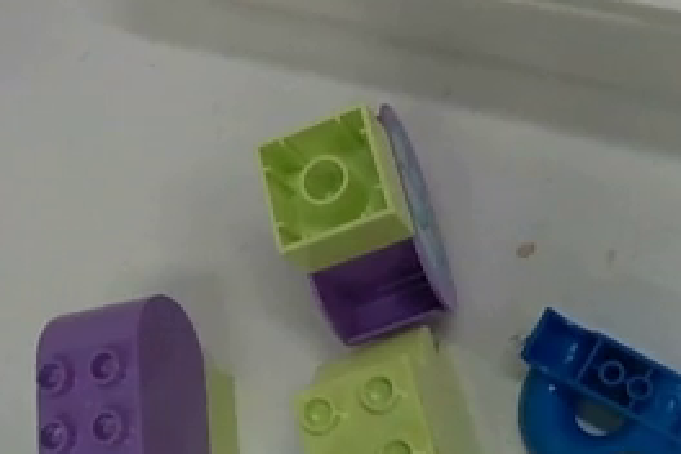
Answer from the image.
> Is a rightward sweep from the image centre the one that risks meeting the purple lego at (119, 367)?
No
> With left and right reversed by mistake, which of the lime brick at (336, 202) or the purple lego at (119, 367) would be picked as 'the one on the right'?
The purple lego
